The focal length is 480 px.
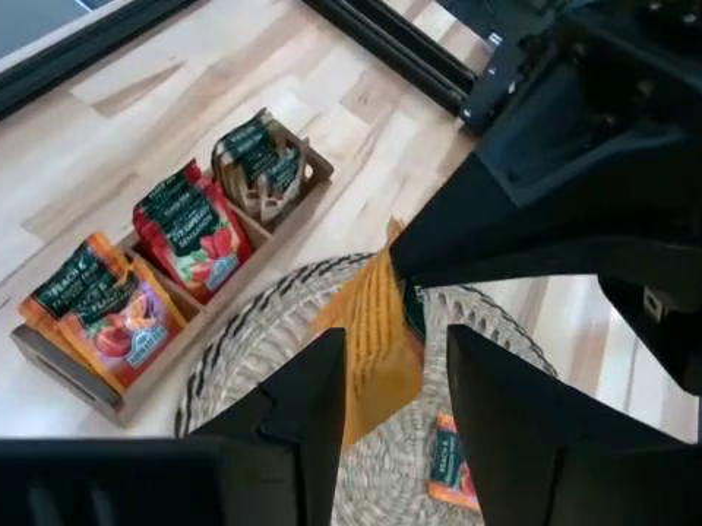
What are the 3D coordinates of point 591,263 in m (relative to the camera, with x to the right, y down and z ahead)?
(0.068, 0.000, 0.132)

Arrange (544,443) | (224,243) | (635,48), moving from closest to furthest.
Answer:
1. (544,443)
2. (635,48)
3. (224,243)

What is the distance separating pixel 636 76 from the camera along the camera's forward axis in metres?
0.112

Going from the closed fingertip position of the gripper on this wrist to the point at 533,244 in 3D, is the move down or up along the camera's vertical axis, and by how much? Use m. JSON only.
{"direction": "up", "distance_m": 0.025}

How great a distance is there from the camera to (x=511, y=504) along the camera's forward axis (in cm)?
7.3

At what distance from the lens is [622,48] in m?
0.113

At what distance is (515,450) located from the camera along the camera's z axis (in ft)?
0.232

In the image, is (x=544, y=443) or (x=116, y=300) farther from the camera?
(x=116, y=300)

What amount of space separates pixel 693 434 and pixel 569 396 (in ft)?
1.986

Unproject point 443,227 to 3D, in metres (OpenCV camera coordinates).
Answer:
(0.026, -0.010, 0.131)

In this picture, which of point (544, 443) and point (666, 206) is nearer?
point (544, 443)

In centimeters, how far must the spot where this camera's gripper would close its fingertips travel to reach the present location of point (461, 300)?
37.1

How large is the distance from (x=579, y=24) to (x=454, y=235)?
0.210 ft

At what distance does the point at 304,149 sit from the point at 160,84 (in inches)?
6.40

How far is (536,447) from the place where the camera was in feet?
0.212

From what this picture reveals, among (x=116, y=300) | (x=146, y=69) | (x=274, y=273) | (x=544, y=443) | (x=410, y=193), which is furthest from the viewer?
(x=410, y=193)

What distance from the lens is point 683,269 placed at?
0.415ft

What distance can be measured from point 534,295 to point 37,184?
47.4 centimetres

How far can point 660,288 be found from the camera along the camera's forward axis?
0.134 m

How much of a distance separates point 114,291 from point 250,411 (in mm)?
261

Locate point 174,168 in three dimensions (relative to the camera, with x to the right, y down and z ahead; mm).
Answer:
(-151, -81, 408)

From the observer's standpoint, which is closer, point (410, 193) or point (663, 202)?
point (663, 202)

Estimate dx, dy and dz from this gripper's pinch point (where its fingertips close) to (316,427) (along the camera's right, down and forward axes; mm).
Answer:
(-17, 4, -39)

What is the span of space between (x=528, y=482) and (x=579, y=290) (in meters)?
0.540

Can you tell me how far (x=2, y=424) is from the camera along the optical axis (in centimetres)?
28.7

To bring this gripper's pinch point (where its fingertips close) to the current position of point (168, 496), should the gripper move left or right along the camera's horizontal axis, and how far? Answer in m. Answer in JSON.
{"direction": "left", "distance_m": 0.025}

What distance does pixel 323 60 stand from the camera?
542 millimetres
